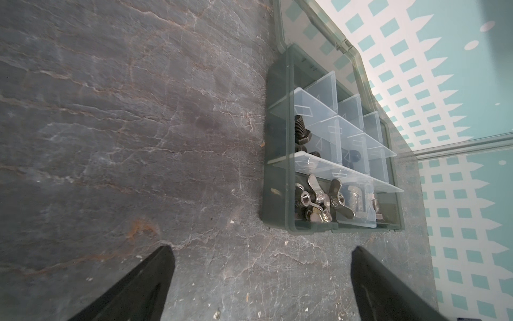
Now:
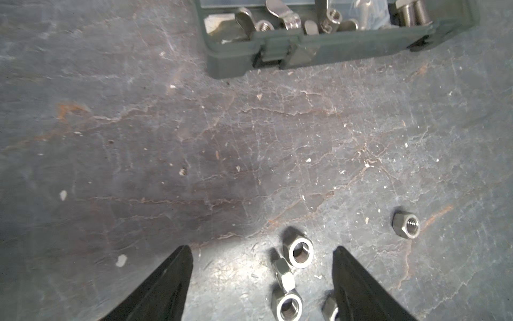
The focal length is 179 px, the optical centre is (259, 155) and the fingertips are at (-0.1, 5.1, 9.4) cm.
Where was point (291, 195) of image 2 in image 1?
out of view
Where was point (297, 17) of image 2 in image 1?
[322, 192]
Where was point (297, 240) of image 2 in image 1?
out of view
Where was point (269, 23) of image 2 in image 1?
[308, 194]
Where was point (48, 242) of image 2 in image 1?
out of view
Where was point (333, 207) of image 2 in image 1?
out of view
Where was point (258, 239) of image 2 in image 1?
out of view
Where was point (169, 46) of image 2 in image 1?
[239, 185]
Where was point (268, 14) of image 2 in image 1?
[305, 181]
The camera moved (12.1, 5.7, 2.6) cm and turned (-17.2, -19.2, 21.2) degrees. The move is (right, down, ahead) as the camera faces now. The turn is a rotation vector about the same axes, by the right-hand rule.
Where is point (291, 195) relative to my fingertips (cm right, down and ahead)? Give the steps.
Match in image 1: out of view, so can't triangulate
Depth ≈ 17.2 cm
Right of the camera ≈ 3.0 cm
Down from the camera ≈ 3.6 cm
Offset = (right, down, depth) − fingertips = (3.0, 3.6, 17.2) − (-0.1, 5.1, 9.4) = (3.1, -1.5, 7.8) cm
Is that point where the fingertips would close? no
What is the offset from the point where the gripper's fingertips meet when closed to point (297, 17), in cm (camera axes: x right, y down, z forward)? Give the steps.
Match in image 1: (322, 192)
Lens distortion: small
Corrected for the turn = (322, 192) rotated by (17.2, 19.2, -21.2) degrees = (402, 97)
Shift in x = 402 − 297 = 105 px
Pixels from centre = 402 − 259 = 143 px
Depth = (focal length × move right − pixels from centre × move ahead) / shift = (179 × 12.1 − 143 × 2.6) / 105 = (2165.9 − 371.8) / 105 = 1794.1 / 105 = 17.1 cm
Right of the camera ≈ 3.6 cm
Down from the camera ≈ -12.3 cm
Offset = (right, down, depth) − fingertips = (3.6, -12.3, 17.1) − (-0.1, 5.1, 9.4) = (3.7, -17.4, 7.7) cm
Is that point where the fingertips would close? no
